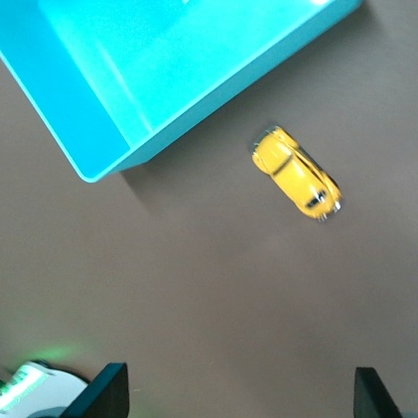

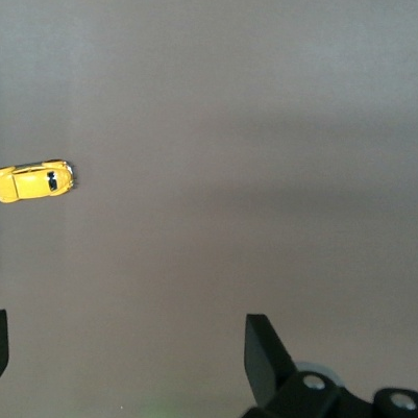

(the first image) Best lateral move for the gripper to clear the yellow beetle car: left.
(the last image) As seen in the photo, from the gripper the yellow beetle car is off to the left.
